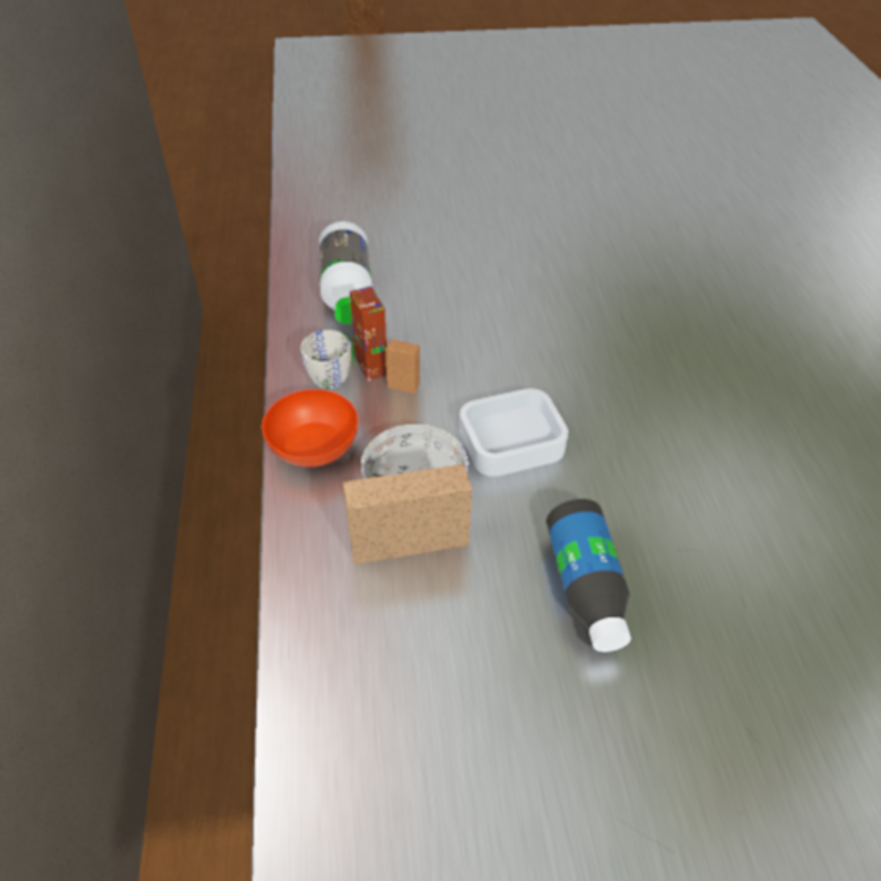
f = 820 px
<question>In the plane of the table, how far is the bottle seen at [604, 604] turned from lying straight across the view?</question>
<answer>82 deg.</answer>
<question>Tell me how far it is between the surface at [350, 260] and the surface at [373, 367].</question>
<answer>5.8 in.</answer>
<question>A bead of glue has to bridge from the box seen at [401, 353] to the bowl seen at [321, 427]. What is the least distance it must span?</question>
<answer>2.5 in.</answer>
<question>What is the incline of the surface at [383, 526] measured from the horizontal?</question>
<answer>90 deg.</answer>
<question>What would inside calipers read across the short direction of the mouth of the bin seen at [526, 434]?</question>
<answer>2.8 in.</answer>
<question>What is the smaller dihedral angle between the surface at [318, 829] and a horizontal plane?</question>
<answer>0 deg.</answer>
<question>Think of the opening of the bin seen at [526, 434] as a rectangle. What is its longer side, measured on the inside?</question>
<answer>3.4 in.</answer>
